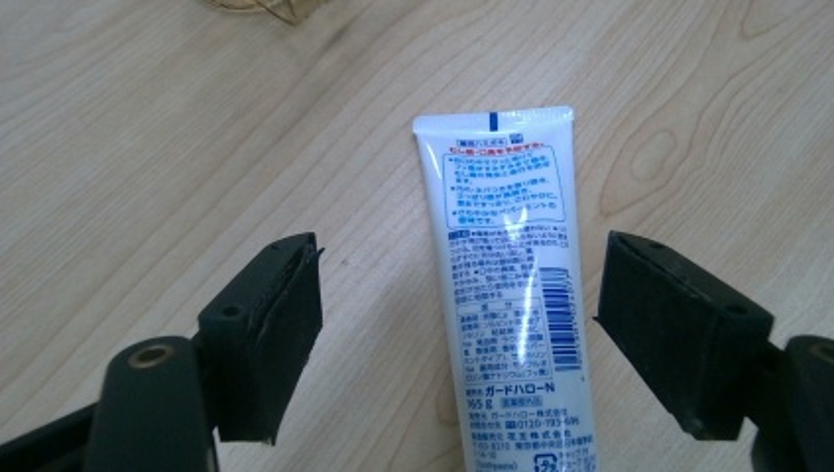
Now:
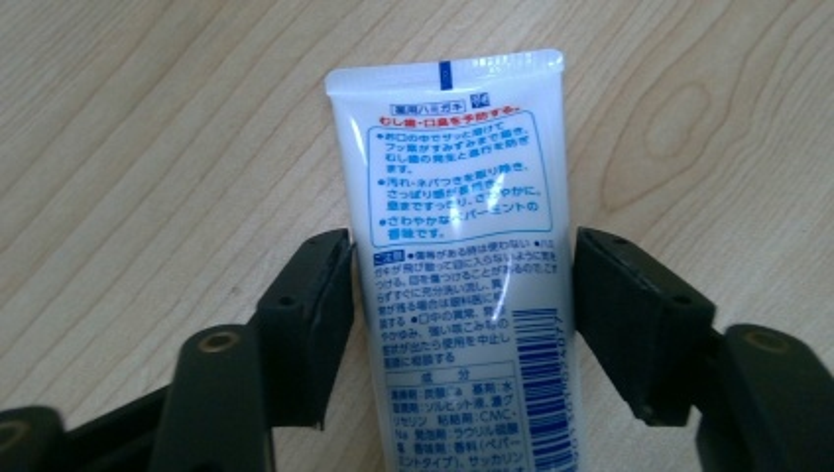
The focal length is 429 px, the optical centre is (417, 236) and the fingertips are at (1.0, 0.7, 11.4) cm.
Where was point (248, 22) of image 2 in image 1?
[359, 84]
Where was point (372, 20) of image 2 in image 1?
[443, 84]
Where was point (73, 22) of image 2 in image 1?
[245, 83]
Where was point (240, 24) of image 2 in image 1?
[354, 85]
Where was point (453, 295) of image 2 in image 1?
[501, 257]
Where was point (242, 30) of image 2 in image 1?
[355, 89]
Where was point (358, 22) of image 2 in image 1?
[433, 85]
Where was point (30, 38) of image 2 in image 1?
[217, 92]
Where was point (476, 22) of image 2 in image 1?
[514, 87]
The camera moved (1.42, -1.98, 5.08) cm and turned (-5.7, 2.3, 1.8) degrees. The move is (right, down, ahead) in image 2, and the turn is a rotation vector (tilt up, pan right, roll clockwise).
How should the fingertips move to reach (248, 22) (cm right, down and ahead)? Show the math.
Match in image 1: (359, 84)
Lens distortion: small
Without the rotation = (359, 84) rotated by (5.7, -2.3, -1.8) degrees = (333, 35)
Disparity in x = 333 - 248 = 85 px
Pixels from centre = 333 - 417 = -84 px
Depth = (focal length * move right - pixels from centre * move ahead) / disparity = (429 * 1.42 - (-84) * 5.08) / 85 = (609.18 - (-426.72)) / 85 = 1035.9 / 85 = 12.2 cm
Right of the camera = (x - centre x) * depth / focal length = (248 - 417) * 12.2 / 429 = -4.8 cm
Down from the camera = (y - centre y) * depth / focal length = (22 - 236) * 12.2 / 429 = -6.1 cm
Offset = (right, down, depth) - fingertips = (-4.8, -6.1, 12.2) - (1.0, 0.7, 11.4) = (-5.8, -6.8, 0.8) cm
If I closed now, would that point be between the fingertips? no
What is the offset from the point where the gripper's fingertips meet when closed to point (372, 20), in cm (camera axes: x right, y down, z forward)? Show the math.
Match in image 1: (443, 84)
Lens distortion: small
Without the rotation = (443, 84) rotated by (5.7, -2.3, -1.8) degrees = (421, 34)
Disparity in x = 421 - 372 = 49 px
Pixels from centre = 421 - 417 = 4 px
Depth = (focal length * move right - pixels from centre * move ahead) / disparity = (429 * 1.42 - 4 * 5.08) / 49 = (609.18 - 20.32) / 49 = 588.86 / 49 = 12.0 cm
Right of the camera = (x - centre x) * depth / focal length = (372 - 417) * 12.0 / 429 = -1.3 cm
Down from the camera = (y - centre y) * depth / focal length = (20 - 236) * 12.0 / 429 = -6.0 cm
Offset = (right, down, depth) - fingertips = (-1.3, -6.0, 12.0) - (1.0, 0.7, 11.4) = (-2.3, -6.7, 0.6) cm
If I closed now, would that point be between the fingertips? no
